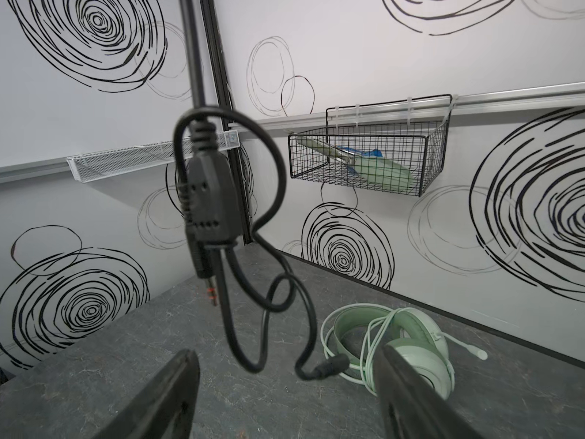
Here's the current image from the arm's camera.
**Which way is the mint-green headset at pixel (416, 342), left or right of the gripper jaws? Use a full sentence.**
The side of the gripper that the mint-green headset at pixel (416, 342) is on is the right.

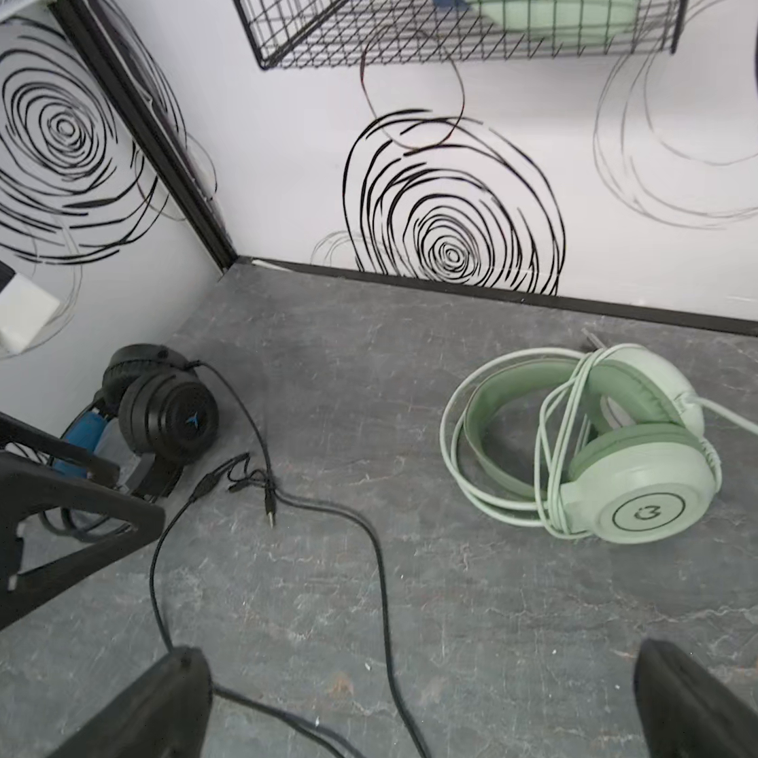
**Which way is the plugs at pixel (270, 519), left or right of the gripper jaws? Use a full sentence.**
The side of the gripper that the plugs at pixel (270, 519) is on is the left.

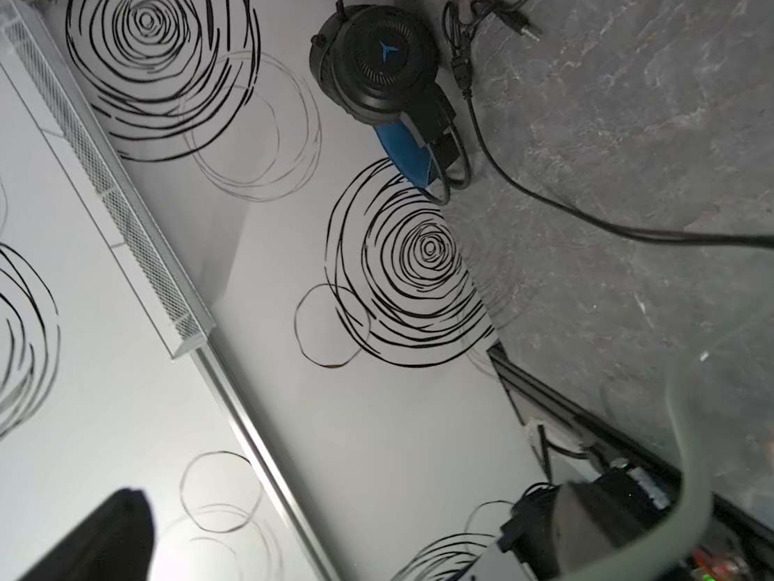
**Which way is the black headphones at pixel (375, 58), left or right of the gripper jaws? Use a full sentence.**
The side of the gripper that the black headphones at pixel (375, 58) is on is the right.

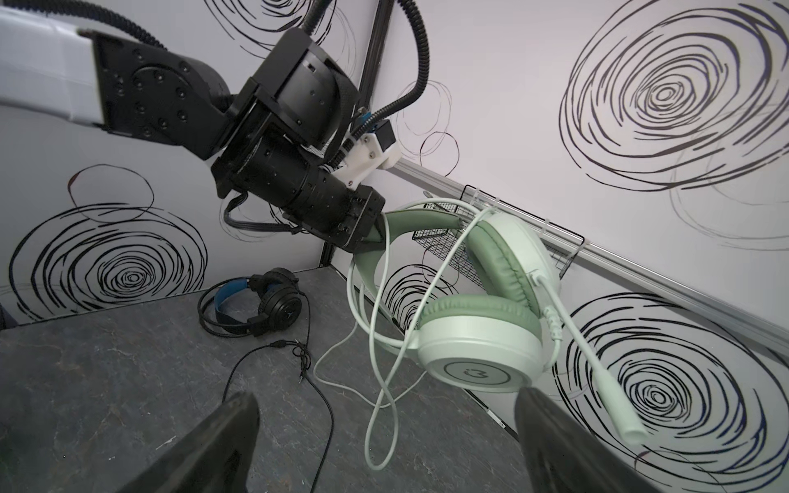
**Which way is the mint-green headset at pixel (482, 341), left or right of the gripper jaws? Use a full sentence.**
The side of the gripper that the mint-green headset at pixel (482, 341) is on is the right.

